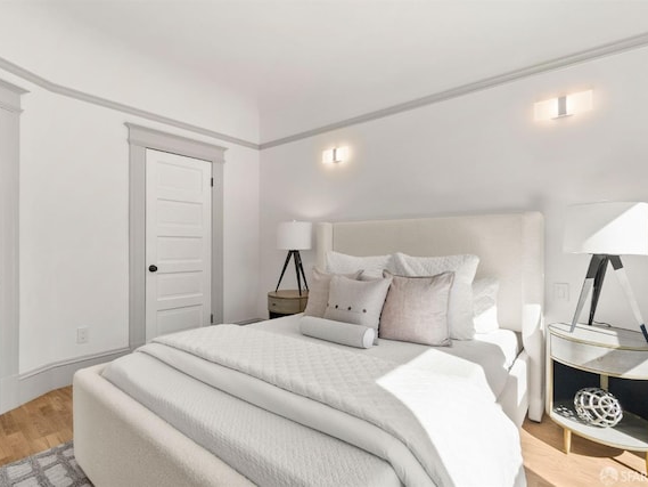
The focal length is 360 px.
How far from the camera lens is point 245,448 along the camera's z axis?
3.42 feet

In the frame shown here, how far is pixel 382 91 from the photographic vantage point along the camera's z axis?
327cm

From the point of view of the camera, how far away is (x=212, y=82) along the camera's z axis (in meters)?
3.65

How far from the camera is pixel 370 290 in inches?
86.4

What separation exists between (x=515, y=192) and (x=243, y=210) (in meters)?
2.84

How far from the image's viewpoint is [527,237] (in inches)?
93.8

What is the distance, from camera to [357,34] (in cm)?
274

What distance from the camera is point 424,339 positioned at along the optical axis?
2.02 metres

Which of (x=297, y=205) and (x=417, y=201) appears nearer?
(x=417, y=201)

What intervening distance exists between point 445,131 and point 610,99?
1.03m

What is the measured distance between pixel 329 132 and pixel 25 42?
8.30 ft

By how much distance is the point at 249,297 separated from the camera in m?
4.30

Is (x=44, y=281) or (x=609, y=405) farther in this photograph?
(x=44, y=281)

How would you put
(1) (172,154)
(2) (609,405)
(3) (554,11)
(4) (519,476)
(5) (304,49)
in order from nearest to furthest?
(4) (519,476) → (2) (609,405) → (3) (554,11) → (5) (304,49) → (1) (172,154)

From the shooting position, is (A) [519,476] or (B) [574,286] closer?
(A) [519,476]

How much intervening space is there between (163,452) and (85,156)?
2653 mm

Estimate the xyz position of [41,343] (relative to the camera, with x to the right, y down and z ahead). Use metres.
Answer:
(-2.15, 0.76, 2.63)

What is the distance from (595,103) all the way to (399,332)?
1928mm

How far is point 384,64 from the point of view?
3.07 m

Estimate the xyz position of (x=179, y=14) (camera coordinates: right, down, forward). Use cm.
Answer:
(-105, -166, 254)

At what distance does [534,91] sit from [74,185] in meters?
3.56

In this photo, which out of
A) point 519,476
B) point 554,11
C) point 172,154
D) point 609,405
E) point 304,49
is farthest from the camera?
point 172,154

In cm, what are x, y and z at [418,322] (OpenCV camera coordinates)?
(54, 45, 205)
